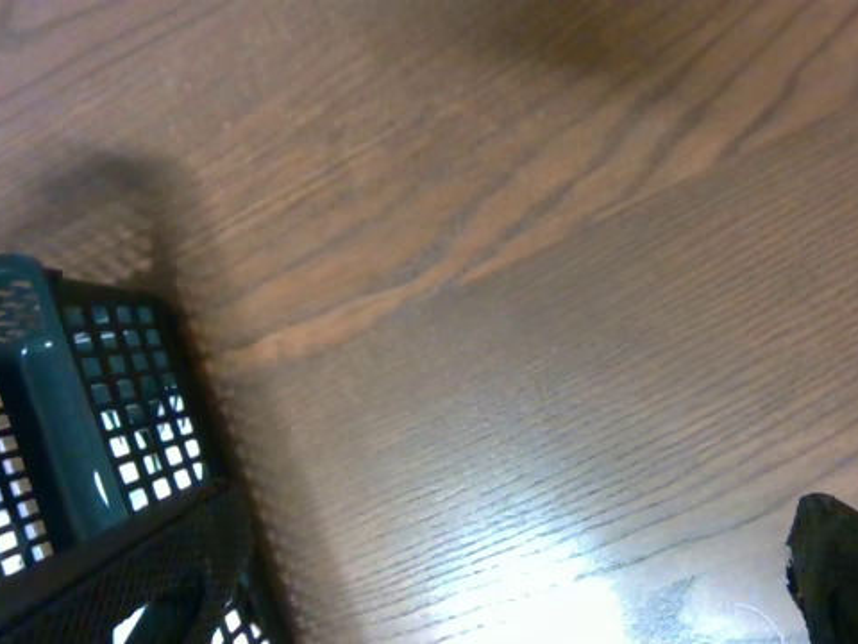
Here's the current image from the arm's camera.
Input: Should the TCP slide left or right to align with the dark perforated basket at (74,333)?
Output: left
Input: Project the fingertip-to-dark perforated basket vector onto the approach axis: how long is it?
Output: 15.0 cm
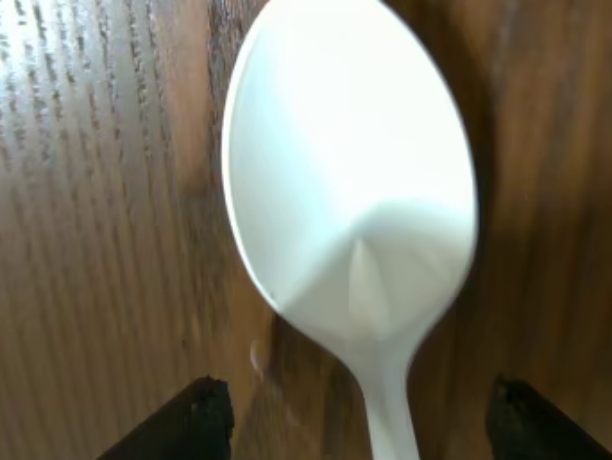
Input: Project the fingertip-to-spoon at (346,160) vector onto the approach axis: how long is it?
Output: 1.2 cm
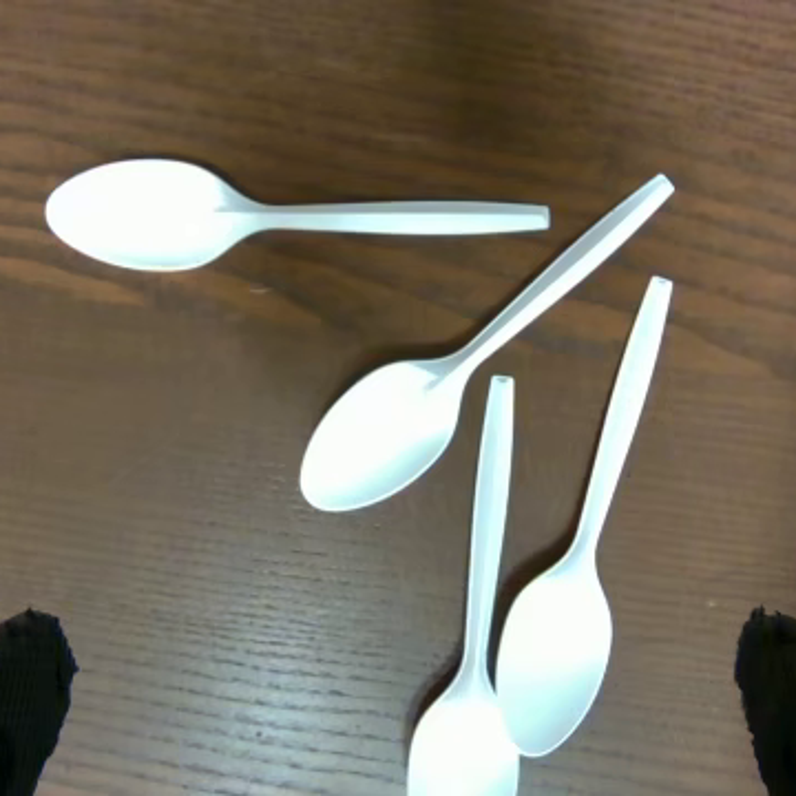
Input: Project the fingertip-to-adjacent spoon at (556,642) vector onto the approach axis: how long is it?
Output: 11.4 cm
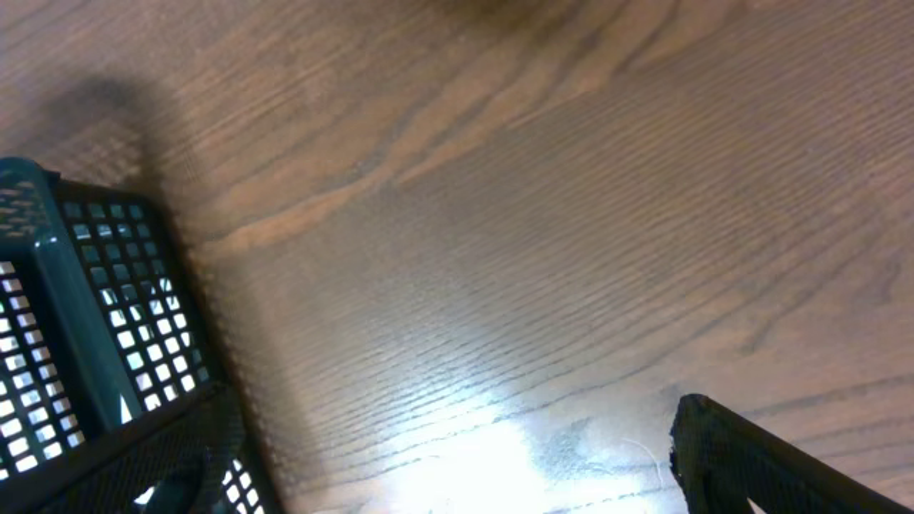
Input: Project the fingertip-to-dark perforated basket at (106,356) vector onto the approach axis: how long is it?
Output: 11.4 cm
